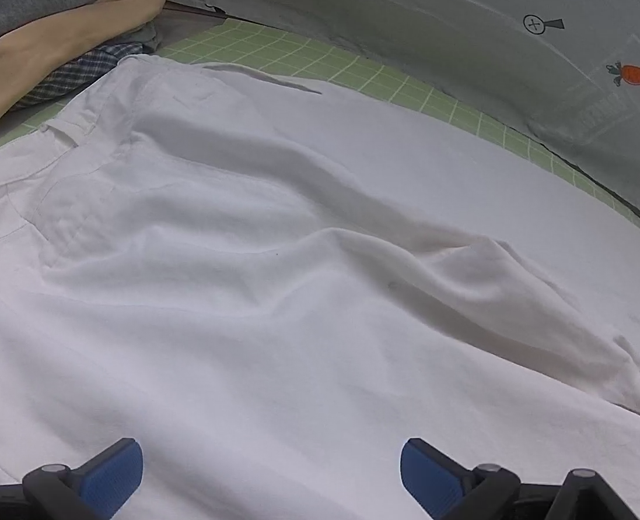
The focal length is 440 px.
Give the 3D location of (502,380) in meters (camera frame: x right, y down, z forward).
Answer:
(0.106, 0.065, 0.226)

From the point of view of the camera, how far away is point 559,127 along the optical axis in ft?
1.782

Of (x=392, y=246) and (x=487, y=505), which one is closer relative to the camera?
(x=487, y=505)

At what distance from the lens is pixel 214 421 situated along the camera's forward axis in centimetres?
17.6

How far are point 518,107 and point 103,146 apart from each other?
0.536 m

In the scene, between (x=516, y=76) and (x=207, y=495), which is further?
(x=516, y=76)

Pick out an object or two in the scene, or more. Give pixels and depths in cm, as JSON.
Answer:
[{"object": "grey printed sheet", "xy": [475, 16], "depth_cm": 48.1}]

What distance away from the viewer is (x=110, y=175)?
0.855ft

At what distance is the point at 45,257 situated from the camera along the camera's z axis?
0.724 feet

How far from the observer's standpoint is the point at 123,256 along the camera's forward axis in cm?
23.3

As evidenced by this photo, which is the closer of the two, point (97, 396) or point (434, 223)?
point (97, 396)

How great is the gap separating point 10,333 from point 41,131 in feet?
0.627

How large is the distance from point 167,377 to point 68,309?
0.068 m

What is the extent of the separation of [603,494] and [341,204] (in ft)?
0.748

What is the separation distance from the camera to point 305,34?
0.622 m

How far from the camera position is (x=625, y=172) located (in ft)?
1.722

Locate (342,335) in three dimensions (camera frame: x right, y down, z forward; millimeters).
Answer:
(12, 40, 226)

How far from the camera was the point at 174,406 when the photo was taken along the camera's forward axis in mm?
176
